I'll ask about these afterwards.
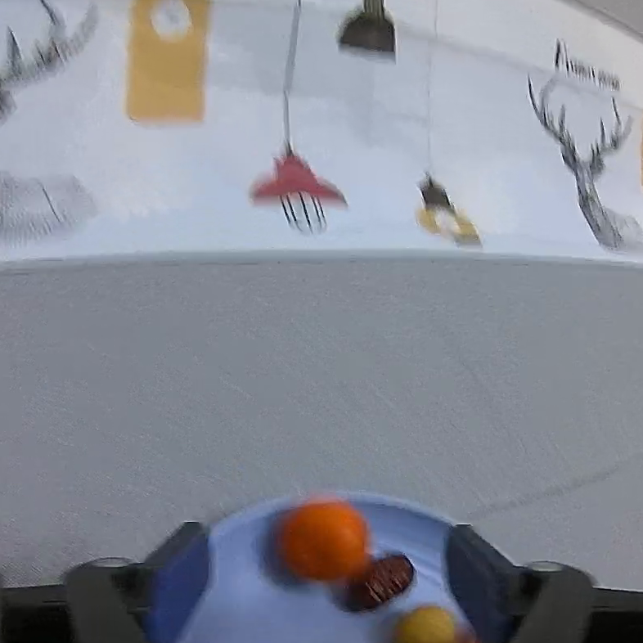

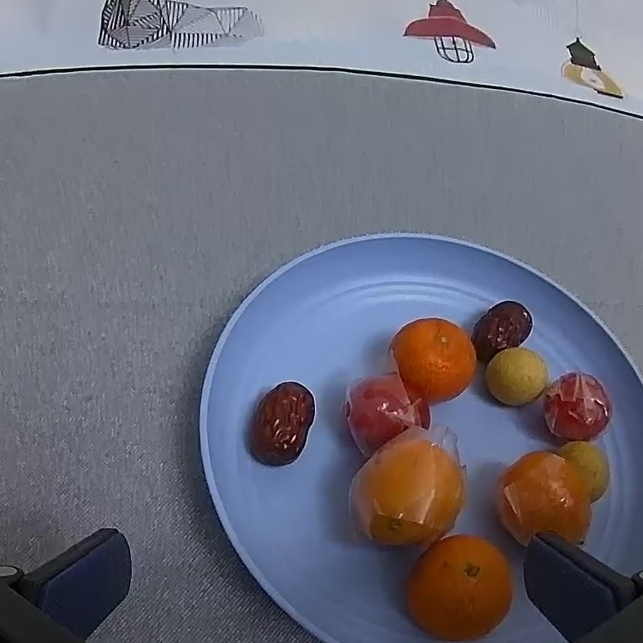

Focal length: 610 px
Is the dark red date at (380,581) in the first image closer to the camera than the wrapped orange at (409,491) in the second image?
No.
